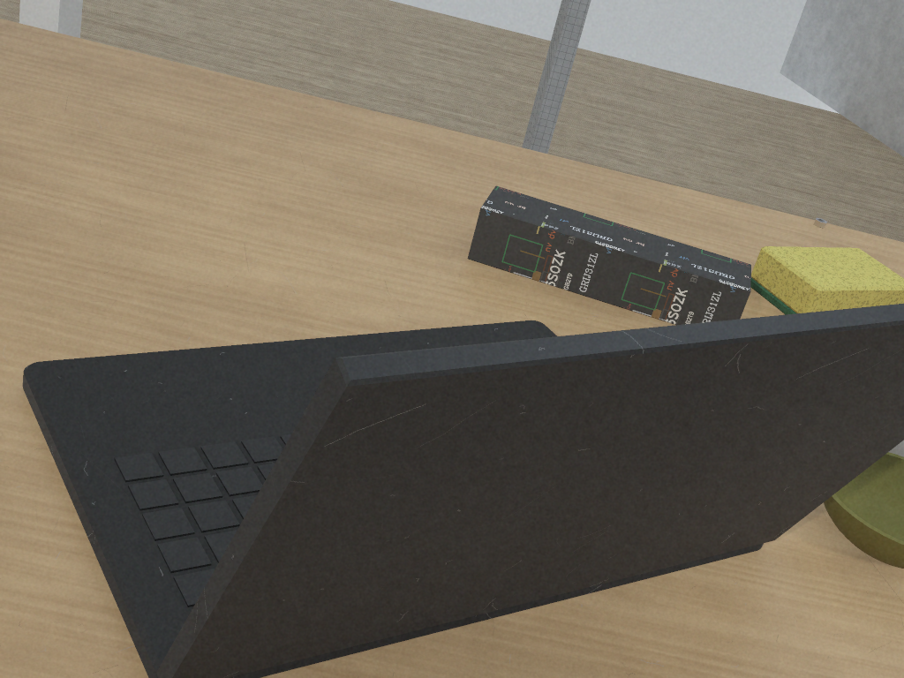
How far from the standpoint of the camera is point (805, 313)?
34.3 centimetres

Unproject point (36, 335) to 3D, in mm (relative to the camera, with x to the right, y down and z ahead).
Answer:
(-208, -2, 571)

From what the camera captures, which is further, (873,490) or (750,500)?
(873,490)

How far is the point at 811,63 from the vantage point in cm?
536.7

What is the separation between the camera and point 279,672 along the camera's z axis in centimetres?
41.2

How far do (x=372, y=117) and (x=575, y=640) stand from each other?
61.7 cm

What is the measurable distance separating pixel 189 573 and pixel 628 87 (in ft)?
14.629

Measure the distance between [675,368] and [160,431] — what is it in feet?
0.880

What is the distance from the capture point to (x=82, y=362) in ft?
1.765

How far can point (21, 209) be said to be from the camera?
2.249 ft

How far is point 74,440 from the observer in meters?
0.485

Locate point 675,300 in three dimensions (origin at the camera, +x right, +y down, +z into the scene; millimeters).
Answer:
(147, -25, 748)

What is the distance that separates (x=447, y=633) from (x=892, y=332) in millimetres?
205

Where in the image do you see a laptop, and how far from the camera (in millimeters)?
[448,470], 318 millimeters

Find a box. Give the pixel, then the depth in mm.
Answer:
(608, 260), 747 mm

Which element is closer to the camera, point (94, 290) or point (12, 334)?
point (12, 334)

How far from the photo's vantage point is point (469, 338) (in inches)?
25.47

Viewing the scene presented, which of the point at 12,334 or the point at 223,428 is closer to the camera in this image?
the point at 223,428

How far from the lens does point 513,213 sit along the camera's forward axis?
756 mm
